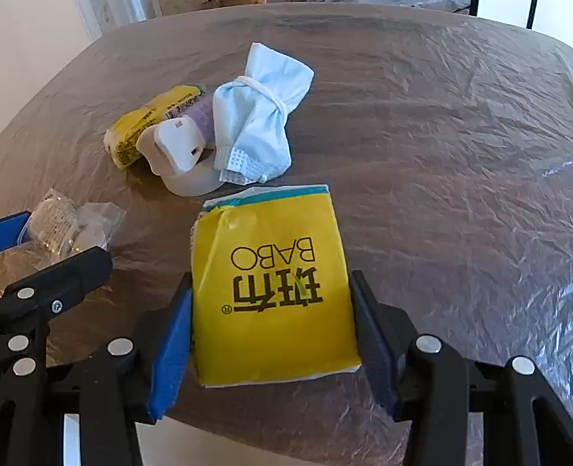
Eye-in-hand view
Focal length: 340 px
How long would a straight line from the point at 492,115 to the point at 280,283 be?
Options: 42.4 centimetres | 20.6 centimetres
20.6 centimetres
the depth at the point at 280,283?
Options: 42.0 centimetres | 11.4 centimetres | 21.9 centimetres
11.4 centimetres
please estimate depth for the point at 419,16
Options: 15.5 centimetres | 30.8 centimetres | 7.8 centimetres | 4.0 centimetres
30.8 centimetres
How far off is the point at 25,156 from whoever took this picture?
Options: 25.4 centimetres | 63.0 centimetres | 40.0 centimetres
25.4 centimetres
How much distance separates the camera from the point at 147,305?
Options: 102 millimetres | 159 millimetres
159 millimetres
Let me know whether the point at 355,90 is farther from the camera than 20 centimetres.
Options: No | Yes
Yes
